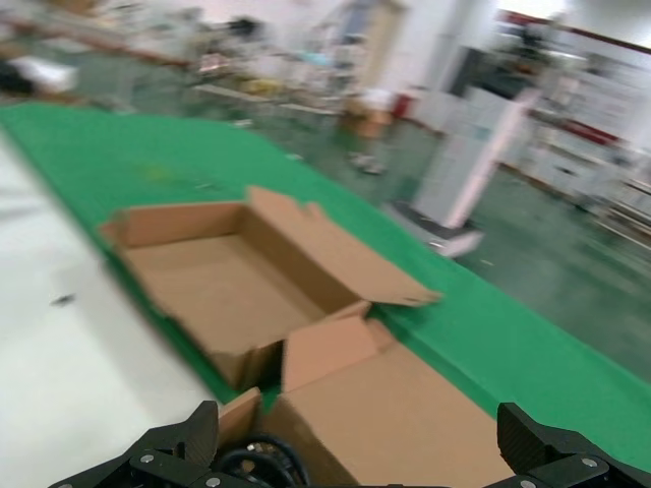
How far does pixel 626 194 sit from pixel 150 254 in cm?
566.7

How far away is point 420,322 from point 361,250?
177mm

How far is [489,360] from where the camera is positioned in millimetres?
551

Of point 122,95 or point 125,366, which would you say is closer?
point 125,366

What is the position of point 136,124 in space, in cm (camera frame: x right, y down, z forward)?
(-40.2, -25.7, 83.4)

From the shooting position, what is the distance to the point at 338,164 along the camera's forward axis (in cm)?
397.0

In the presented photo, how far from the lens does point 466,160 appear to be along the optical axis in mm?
2402

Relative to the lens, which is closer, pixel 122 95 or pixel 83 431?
pixel 83 431

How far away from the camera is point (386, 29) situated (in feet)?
17.565

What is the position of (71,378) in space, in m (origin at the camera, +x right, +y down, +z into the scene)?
(-0.209, 0.108, 0.321)

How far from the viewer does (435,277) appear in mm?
713

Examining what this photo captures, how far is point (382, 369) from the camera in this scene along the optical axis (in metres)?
0.439

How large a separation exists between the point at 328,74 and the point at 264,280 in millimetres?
5412

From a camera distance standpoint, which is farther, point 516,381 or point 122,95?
point 122,95

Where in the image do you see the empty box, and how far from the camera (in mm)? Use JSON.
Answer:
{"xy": [209, 290], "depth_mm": 466}

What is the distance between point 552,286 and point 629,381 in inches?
104.93

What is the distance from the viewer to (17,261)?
1.333ft

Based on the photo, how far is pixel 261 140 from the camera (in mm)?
1041
